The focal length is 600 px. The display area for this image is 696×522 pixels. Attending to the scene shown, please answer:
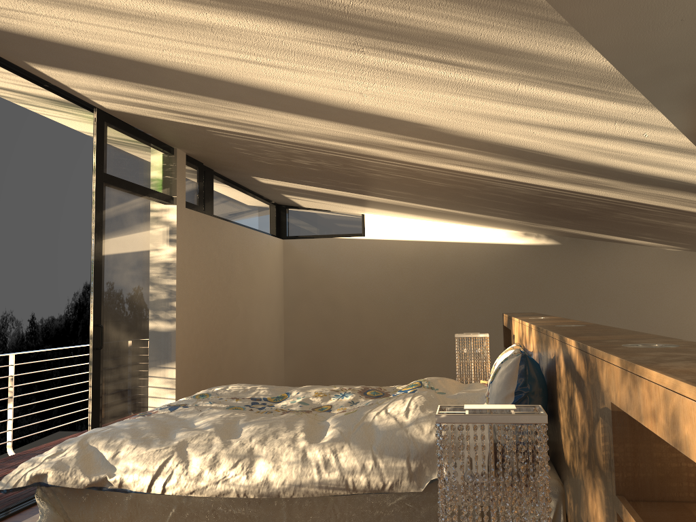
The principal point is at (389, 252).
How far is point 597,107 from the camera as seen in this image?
2.82m

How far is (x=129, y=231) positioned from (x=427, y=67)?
2.89 metres

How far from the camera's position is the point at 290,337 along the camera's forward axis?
7976mm

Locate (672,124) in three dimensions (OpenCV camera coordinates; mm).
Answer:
(1368, -619, 2908)

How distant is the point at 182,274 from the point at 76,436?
167 cm

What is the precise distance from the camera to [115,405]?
423 cm

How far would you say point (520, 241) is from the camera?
25.2 feet

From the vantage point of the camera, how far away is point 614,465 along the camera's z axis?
1365 mm

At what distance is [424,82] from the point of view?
2.80 meters

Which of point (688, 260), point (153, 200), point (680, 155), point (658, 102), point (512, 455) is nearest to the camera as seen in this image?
point (512, 455)

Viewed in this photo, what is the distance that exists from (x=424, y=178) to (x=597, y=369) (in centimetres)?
368

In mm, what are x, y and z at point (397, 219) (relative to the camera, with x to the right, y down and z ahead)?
(105, -423, 7910)

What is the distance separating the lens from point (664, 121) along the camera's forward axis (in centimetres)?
289

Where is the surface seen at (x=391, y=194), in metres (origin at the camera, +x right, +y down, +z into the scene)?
(0.02, -0.59, 6.14)

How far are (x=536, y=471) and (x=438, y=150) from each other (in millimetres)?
2972

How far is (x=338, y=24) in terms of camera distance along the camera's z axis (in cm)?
230

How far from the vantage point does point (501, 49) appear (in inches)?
91.5

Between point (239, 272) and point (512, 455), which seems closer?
point (512, 455)

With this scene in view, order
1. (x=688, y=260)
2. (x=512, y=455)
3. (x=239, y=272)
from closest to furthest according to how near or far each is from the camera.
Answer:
(x=512, y=455) → (x=239, y=272) → (x=688, y=260)

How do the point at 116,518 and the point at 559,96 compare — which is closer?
the point at 116,518

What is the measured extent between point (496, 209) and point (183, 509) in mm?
4579

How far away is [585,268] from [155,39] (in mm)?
6095
